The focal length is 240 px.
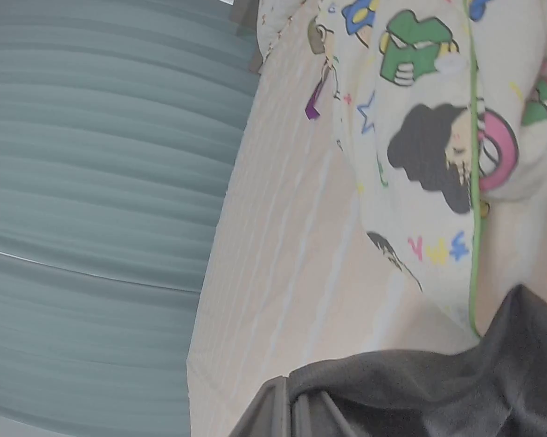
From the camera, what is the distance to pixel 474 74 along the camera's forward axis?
7.1 cm

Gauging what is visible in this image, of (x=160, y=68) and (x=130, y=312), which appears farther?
(x=130, y=312)

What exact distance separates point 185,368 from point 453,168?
1896 mm

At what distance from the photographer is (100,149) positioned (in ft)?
3.659

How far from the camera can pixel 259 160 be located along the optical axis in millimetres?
628

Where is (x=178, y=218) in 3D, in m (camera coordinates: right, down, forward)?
(-0.535, -0.006, 1.319)

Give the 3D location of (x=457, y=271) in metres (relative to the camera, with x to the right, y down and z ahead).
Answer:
(0.078, 0.020, 0.085)

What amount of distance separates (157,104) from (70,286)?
1.146 metres

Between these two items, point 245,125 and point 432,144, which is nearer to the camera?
point 432,144

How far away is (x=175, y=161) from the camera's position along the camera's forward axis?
4.143ft

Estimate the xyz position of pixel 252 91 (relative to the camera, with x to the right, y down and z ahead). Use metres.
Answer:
(-0.128, -0.743, 1.350)

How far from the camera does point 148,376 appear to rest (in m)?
1.383

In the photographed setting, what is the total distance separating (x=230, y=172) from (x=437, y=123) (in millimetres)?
1337

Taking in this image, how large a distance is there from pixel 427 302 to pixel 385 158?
9.5 centimetres

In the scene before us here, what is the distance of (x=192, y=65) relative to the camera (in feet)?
3.968

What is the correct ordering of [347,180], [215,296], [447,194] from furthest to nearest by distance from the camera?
1. [215,296]
2. [347,180]
3. [447,194]

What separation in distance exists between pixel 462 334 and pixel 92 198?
151.1 centimetres

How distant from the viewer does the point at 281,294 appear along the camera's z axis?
32.3 cm

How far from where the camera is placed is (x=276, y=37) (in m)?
0.807

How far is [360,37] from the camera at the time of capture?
13.3cm

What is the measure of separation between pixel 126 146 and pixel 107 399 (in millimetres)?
1771

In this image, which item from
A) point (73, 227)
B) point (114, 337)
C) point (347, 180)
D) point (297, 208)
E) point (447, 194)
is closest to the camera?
point (447, 194)

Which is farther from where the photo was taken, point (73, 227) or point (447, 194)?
point (73, 227)
